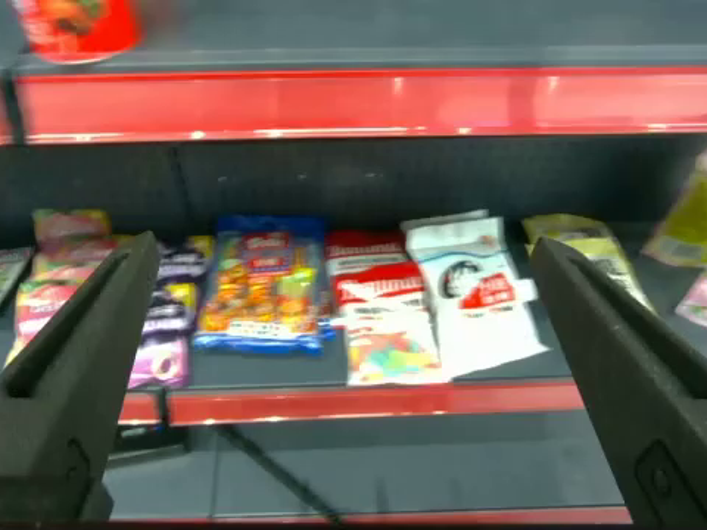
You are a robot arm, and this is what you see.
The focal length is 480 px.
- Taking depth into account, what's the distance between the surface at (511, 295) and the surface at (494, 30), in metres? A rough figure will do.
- Roughly 0.41 metres
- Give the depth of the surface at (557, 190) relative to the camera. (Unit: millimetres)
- Roughly 786 millimetres
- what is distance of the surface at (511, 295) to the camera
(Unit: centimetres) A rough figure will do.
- Roughly 67 centimetres
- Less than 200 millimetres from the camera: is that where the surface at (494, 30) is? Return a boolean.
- False
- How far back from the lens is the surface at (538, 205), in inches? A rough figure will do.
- Roughly 32 inches
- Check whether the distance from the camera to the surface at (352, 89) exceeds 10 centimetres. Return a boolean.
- True
